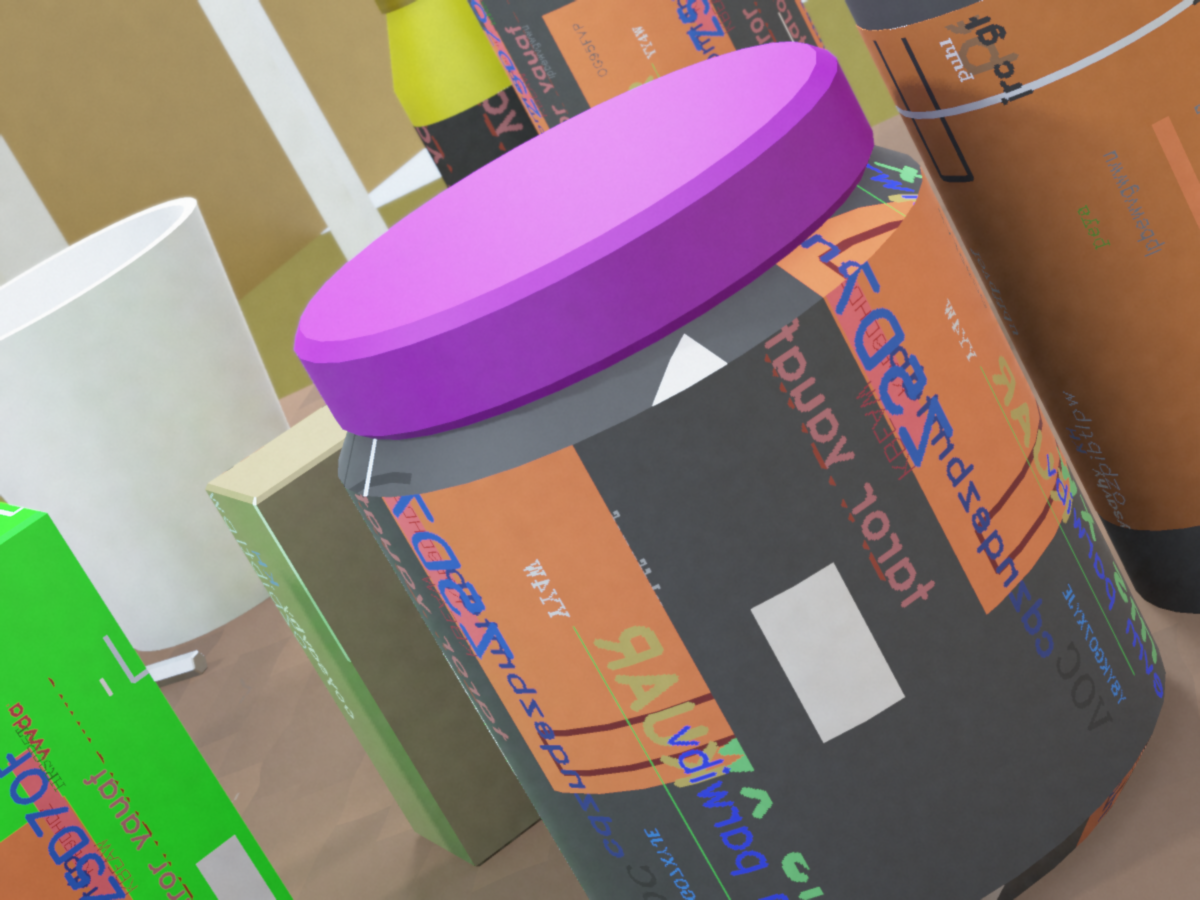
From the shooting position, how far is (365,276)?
0.352m

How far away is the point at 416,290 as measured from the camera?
0.329 metres

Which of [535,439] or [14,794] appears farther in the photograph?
[14,794]

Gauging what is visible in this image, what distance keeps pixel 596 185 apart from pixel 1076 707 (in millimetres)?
91

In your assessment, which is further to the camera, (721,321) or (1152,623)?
(1152,623)

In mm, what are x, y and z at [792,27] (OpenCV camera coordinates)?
(47, -103, 633)

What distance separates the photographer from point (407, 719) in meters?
0.418

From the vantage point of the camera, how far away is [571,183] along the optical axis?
34.0 cm

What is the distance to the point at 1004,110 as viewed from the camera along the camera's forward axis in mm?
352

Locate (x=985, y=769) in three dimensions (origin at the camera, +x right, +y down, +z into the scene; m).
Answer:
(0.049, 0.040, 0.327)

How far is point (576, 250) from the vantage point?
1.005ft

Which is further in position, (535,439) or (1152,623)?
(1152,623)

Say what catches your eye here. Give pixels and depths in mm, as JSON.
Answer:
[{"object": "cup", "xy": [137, 418], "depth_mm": 592}]

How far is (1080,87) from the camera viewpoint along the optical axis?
1.139 ft

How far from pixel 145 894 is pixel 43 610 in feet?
0.150

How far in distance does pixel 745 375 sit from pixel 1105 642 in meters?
0.068

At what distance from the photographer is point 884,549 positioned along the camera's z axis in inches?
12.52

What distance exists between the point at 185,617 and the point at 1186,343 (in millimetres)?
316
